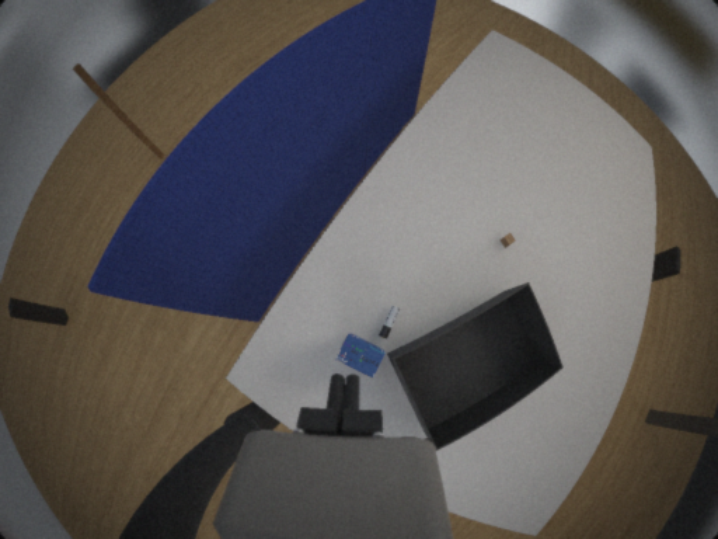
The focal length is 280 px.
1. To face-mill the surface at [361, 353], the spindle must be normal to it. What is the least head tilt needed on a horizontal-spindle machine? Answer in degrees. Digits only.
90
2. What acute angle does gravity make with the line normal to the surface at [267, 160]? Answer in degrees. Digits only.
90
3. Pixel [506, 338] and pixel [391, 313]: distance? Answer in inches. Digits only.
10
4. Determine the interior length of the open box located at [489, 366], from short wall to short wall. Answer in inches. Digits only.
11
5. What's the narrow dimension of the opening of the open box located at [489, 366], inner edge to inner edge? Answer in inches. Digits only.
7
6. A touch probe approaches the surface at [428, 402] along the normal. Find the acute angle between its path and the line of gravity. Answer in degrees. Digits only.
0
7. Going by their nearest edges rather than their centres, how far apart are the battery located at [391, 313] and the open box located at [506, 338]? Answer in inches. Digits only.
1
